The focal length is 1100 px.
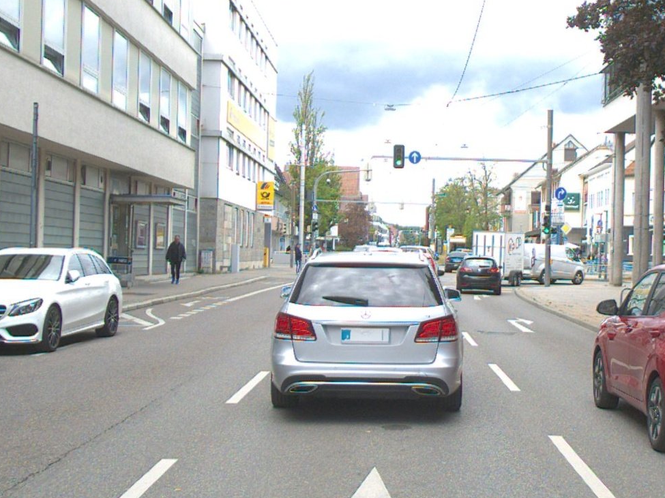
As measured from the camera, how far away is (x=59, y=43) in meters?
29.9

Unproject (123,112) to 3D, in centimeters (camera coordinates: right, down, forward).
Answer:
(-646, -405, 3466)

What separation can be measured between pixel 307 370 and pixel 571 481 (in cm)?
278

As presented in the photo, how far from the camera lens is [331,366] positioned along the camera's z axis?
9450 mm

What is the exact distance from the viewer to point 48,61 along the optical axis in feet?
97.9

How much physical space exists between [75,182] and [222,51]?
72.8 ft

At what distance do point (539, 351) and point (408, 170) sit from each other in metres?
33.5

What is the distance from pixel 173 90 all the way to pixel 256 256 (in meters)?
26.7

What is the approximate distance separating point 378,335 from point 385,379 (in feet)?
1.25

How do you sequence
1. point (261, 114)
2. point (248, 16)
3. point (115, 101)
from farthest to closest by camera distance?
point (261, 114)
point (248, 16)
point (115, 101)

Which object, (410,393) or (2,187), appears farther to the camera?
(2,187)

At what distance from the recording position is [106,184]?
1442 inches

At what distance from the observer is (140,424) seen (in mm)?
9678

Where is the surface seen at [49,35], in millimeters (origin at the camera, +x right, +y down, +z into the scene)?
(-7527, -5433, 29827)

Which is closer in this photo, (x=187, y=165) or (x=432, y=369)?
(x=432, y=369)

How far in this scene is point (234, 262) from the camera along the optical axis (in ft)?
193

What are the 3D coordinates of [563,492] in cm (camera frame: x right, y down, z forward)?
(149, 151, 704)

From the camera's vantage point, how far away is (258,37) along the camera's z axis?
2671 inches

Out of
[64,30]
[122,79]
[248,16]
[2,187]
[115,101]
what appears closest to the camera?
[2,187]

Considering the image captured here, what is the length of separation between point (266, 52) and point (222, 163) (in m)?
19.7

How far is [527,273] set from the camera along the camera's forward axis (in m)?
55.1

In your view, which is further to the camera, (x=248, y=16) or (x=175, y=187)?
(x=248, y=16)

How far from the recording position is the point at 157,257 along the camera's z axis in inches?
1759
